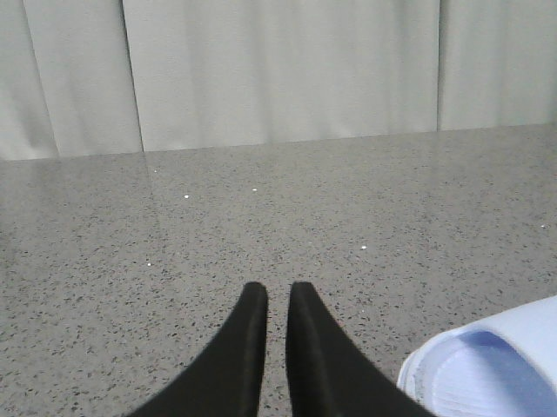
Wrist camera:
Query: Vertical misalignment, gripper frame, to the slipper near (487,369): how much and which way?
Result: 7.0cm down
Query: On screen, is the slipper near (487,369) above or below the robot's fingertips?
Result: below
